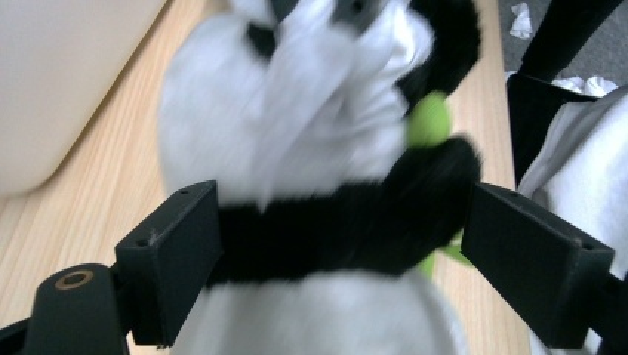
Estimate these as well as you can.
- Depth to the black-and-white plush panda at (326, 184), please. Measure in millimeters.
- 100 mm from the camera.
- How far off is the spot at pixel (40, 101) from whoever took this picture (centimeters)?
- Close to 20.2 cm.
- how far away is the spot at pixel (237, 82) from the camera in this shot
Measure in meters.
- 0.108 m or so.
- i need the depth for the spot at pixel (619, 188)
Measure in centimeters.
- Approximately 26.3 cm.
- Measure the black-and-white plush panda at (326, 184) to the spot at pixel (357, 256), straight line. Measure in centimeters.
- Straight line: 2.8 cm.
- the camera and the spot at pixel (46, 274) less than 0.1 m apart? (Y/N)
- N
